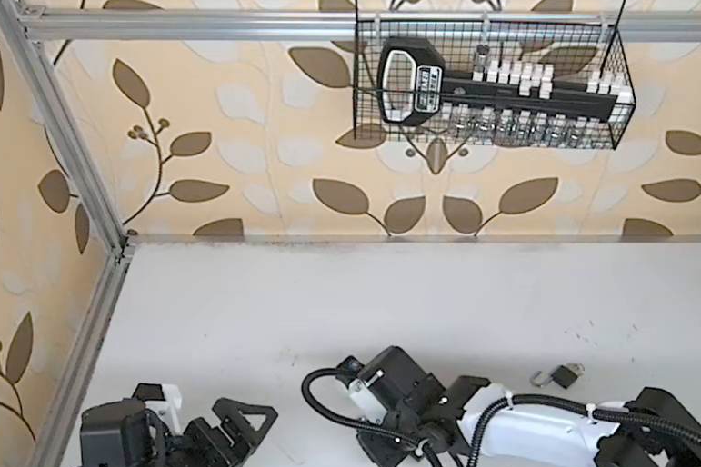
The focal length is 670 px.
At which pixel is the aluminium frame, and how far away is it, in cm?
(36, 30), 93.7 cm
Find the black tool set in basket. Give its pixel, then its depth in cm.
(416, 85), 85.8 cm
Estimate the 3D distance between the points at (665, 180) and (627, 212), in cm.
9.0
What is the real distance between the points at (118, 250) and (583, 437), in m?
0.990
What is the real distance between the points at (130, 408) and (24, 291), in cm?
50.0
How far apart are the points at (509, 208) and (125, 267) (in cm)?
70.4
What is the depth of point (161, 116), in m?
1.074
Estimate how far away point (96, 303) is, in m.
1.208
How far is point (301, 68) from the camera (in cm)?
100.3
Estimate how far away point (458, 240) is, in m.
1.264
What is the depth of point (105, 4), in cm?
93.9
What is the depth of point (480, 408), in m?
0.674
